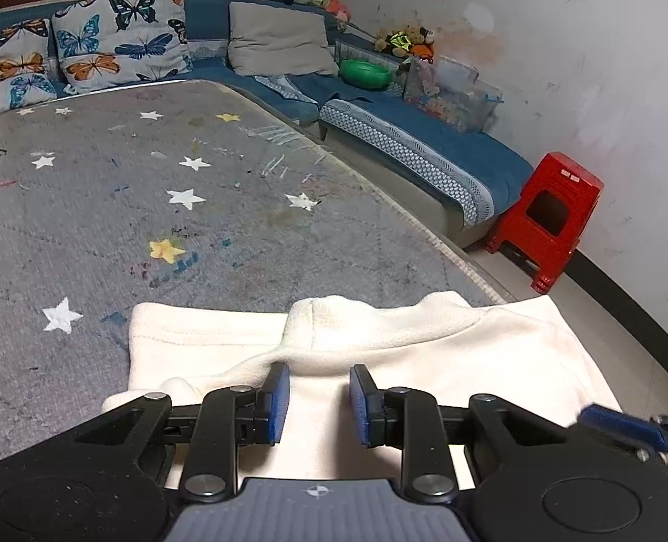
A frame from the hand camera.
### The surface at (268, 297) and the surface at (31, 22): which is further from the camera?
the surface at (31, 22)

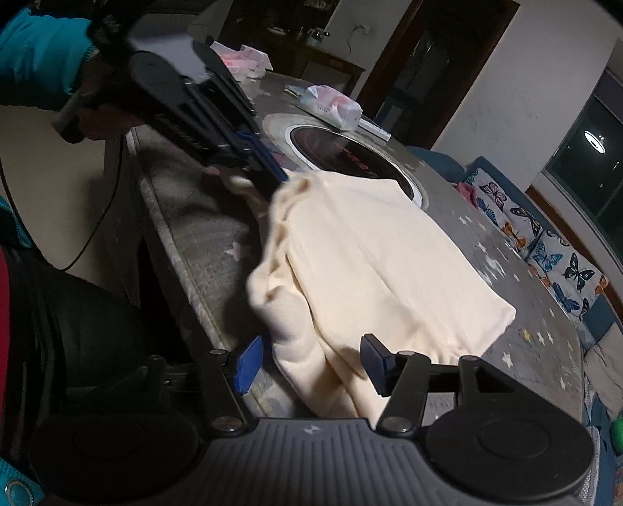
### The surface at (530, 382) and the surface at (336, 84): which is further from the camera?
the surface at (336, 84)

